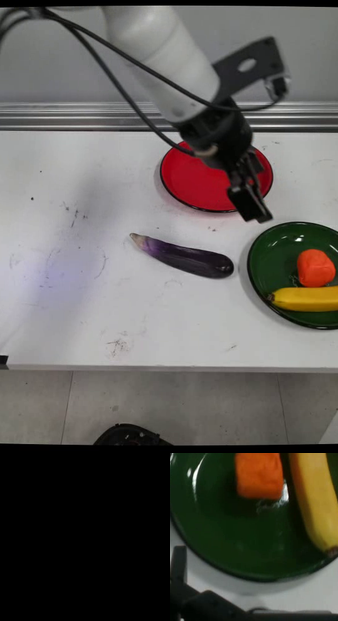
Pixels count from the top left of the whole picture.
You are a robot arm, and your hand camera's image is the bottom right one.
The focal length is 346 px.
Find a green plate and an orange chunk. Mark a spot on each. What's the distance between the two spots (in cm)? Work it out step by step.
Green plate: at (205, 505), depth ~ 40.1 cm
Orange chunk: at (259, 471), depth ~ 35.6 cm
Offset in the image plane ~ 6.7 cm
Depth offset = 40.1 - 35.6 = 4.5 cm
Straight-line distance = sqrt(offset in the image plane**2 + depth offset**2) = sqrt(6.7**2 + 4.5**2) = 8.1 cm
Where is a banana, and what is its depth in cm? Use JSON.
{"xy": [313, 466], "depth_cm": 37.1}
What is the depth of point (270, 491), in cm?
35.8
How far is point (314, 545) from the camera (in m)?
0.376
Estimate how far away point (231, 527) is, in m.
0.392
